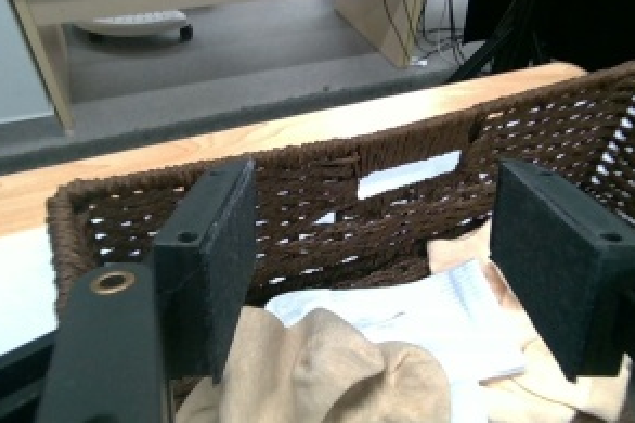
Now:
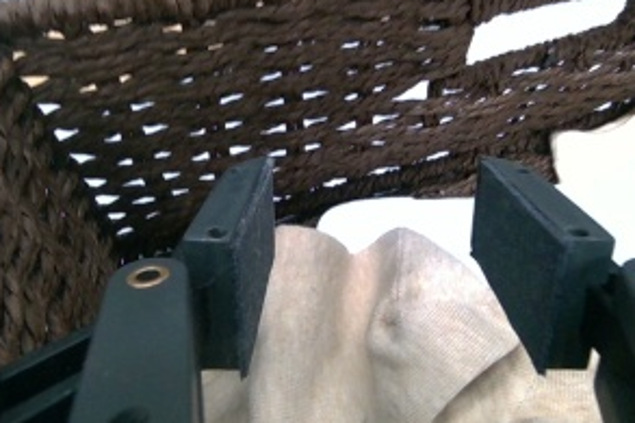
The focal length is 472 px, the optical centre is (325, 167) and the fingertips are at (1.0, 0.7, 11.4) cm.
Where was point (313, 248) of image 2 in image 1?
[259, 320]
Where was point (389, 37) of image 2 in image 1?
[305, 188]
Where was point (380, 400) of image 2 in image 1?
[298, 407]
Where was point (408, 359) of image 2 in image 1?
[314, 380]
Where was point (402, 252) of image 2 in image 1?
[315, 321]
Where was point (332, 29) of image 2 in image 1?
[271, 185]
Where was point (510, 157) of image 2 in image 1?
[401, 258]
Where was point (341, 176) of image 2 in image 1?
[281, 275]
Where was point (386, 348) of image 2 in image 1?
[302, 376]
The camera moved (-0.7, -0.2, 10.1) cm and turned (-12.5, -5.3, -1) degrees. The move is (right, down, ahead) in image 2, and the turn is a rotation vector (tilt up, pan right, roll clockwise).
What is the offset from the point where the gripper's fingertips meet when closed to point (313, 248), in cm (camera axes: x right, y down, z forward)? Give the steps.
Same point in image 1: (259, 320)
Lens distortion: small
Corrected for the turn = (259, 320) rotated by (12.5, 5.3, 1) degrees = (304, 211)
Disparity in y = 211 - 248 = -37 px
Pixels from centre = 211 - 167 = 44 px
Depth = (focal length · move down - pixels from centre · move ahead) / disparity = (472 · (-0.2) - 44 · 10.1) / (-37) = (-94.4 - 444.4) / (-37) = -538.8 / (-37) = 14.6 cm
Right of the camera = (x - centre x) · depth / focal length = (313 - 325) · 14.6 / 472 = -0.4 cm
Down from the camera = (y - centre y) · depth / focal length = (248 - 167) · 14.6 / 472 = 2.5 cm
From the fingertips = (right, down, depth) - fingertips = (-0.4, 2.5, 14.6) - (1.0, 0.7, 11.4) = (-1.4, 1.8, 3.2) cm
If I closed now, would that point be between the fingertips? no
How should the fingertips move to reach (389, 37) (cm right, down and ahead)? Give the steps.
Same point in image 1: (305, 188)
Lens distortion: small
Corrected for the turn = (305, 188) rotated by (12.5, 5.3, 1) degrees = (349, 84)
Disparity in y = 84 - 37 = 47 px
Pixels from centre = 84 - 167 = -83 px
Depth = (focal length · move down - pixels from centre · move ahead) / disparity = (472 · (-0.2) - (-83) · 10.1) / 47 = (-94.4 - (-838.3)) / 47 = 743.9 / 47 = 15.8 cm
Right of the camera = (x - centre x) · depth / focal length = (389 - 325) · 15.8 / 472 = 2.1 cm
Down from the camera = (y - centre y) · depth / focal length = (37 - 167) · 15.8 / 472 = -4.4 cm
From the fingertips = (right, down, depth) - fingertips = (2.1, -4.4, 15.8) - (1.0, 0.7, 11.4) = (1.1, -5.1, 4.4) cm
If I closed now, would that point be between the fingertips? no
